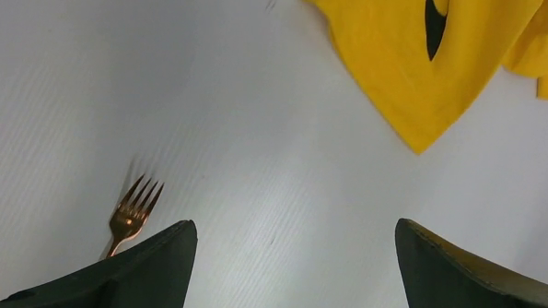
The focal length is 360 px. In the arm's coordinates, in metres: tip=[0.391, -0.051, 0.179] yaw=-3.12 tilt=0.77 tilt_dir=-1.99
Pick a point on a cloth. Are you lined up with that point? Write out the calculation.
Cloth: at (423, 30)
Spot straight below the gripper: (221, 173)
Offset right in the image ≈ 0.187 m
Offset up in the image ≈ 0.121 m
Image right, in the arm's axes = (cos(yaw), sin(yaw)) = (cos(-3.12), sin(-3.12)) = (-1.000, -0.022)
Image up, in the arm's axes = (-sin(yaw), cos(yaw)) = (0.022, -1.000)
Move = offset right × image right + offset up × image up = 0.187 × (-1.000, -0.022) + 0.121 × (0.022, -1.000) = (-0.184, -0.125) m
New position = tip + move = (0.391, -0.051) + (-0.184, -0.125) = (0.207, -0.176) m
Length of the move = √((-0.184)² + (-0.125)²) = 0.222 m
Lined up (within 0.02 m)? 0.222 ≥ 0.02, so no
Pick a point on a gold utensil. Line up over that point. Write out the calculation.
Gold utensil: at (131, 215)
Spot straight below the gripper: (221, 173)
Offset right in the image ≈ -0.071 m
Offset up in the image ≈ -0.029 m
Image right, in the arm's axes = (cos(yaw), sin(yaw)) = (cos(-3.12), sin(-3.12)) = (-1.000, -0.022)
Image up, in the arm's axes = (-sin(yaw), cos(yaw)) = (0.022, -1.000)
Move = offset right × image right + offset up × image up = -0.071 × (-1.000, -0.022) + (-0.029) × (0.022, -1.000) = (0.070, 0.031) m
New position = tip + move = (0.391, -0.051) + (0.070, 0.031) = (0.461, -0.020) m
Length of the move = √(0.070² + 0.031²) = 0.077 m
Lined up before moving (within 0.02 m)? 0.077 ≥ 0.02, so no
